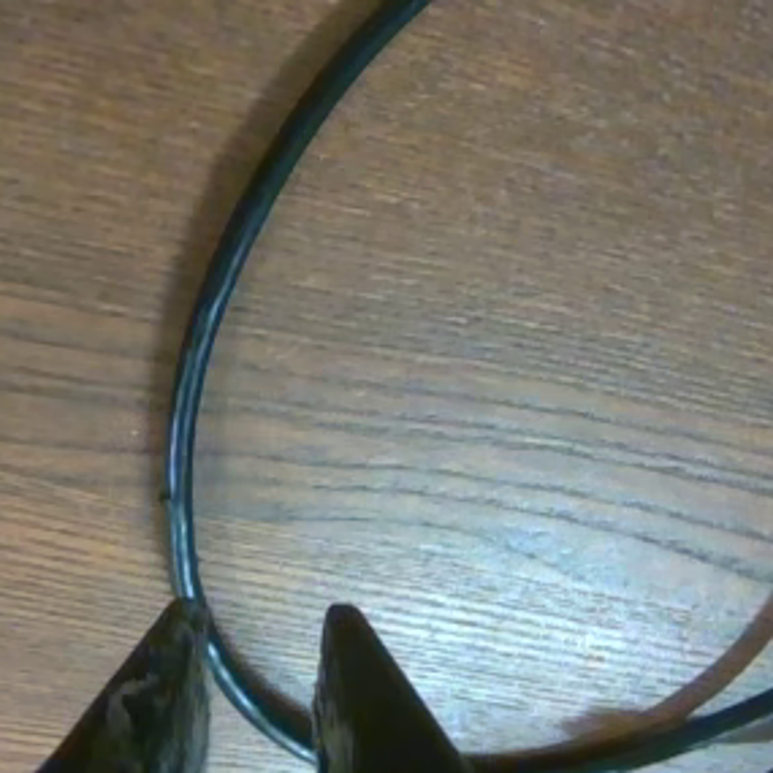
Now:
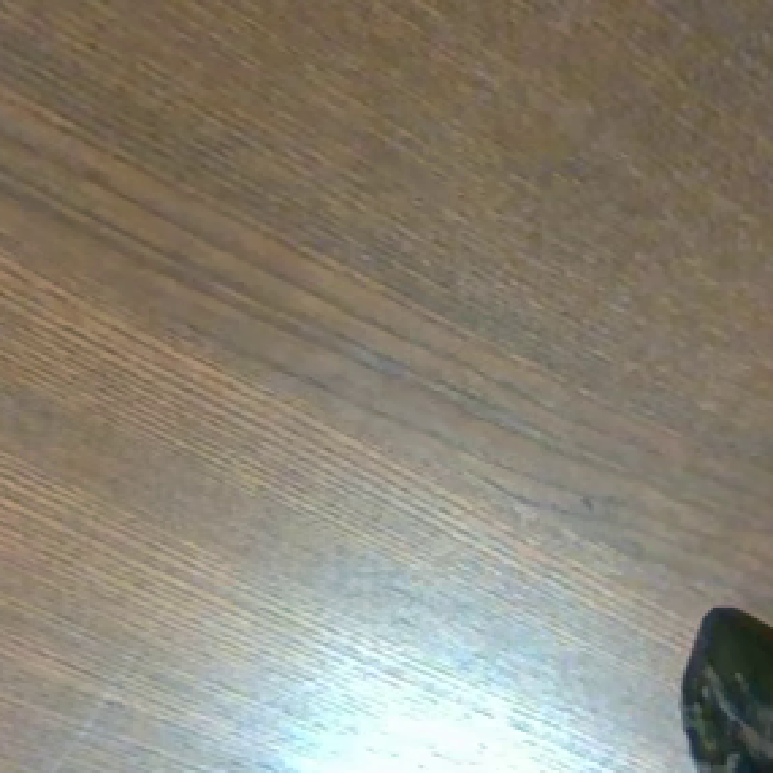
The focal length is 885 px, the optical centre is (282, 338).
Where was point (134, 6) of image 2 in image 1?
out of view
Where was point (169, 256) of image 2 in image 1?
out of view
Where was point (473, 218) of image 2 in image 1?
out of view
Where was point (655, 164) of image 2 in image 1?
out of view
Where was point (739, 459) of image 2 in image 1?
[390, 347]
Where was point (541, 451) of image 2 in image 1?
[66, 407]
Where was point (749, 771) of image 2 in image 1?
on the gripper
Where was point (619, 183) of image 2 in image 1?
out of view
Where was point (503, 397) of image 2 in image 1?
out of view
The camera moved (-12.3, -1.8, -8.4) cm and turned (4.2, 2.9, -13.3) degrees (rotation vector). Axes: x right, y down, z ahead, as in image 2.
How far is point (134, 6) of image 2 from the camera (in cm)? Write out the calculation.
Match in image 1: out of view, so can't triangulate
Depth: about 20.3 cm
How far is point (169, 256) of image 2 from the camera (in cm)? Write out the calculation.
Match in image 1: out of view, so can't triangulate
Depth: about 21.7 cm
